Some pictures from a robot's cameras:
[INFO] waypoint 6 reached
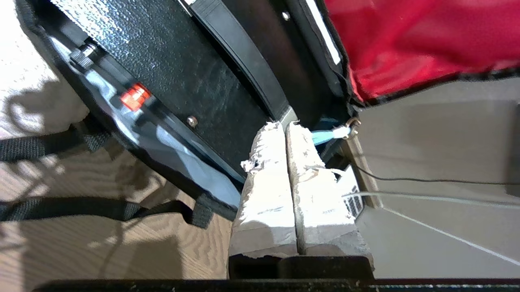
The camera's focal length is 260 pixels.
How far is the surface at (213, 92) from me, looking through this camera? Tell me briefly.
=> Maybe 0.261 m.
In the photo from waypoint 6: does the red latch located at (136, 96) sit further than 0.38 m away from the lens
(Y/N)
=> N
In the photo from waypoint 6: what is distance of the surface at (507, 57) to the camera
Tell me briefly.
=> 0.249 m.
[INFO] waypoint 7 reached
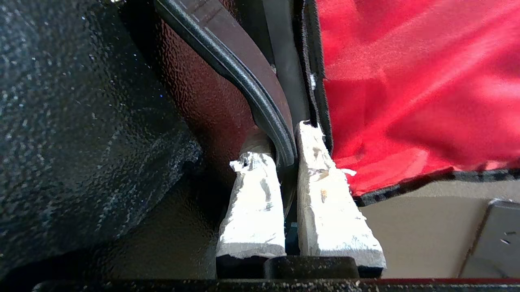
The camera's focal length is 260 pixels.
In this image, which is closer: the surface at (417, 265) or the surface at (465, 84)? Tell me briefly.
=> The surface at (465, 84), it seems.
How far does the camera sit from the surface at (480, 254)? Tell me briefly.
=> Approximately 0.319 m.
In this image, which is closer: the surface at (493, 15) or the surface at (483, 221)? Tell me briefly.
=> The surface at (493, 15), I think.
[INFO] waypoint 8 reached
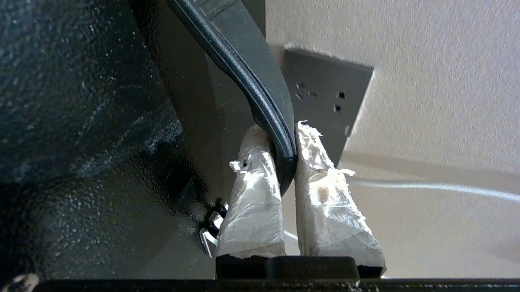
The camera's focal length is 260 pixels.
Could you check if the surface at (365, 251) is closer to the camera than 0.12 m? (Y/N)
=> Y
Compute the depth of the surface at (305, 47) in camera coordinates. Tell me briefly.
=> 0.253 m or so.
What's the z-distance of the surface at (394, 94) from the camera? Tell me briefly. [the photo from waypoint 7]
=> Somewhere near 0.210 m.
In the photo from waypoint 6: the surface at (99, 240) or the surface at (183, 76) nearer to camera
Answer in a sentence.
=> The surface at (183, 76) is nearer.
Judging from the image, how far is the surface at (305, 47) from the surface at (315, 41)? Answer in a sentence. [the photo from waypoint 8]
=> That's roughly 0.012 m.
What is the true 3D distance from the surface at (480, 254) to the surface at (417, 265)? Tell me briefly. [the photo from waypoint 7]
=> 0.074 m
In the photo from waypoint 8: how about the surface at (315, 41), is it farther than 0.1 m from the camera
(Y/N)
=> Y
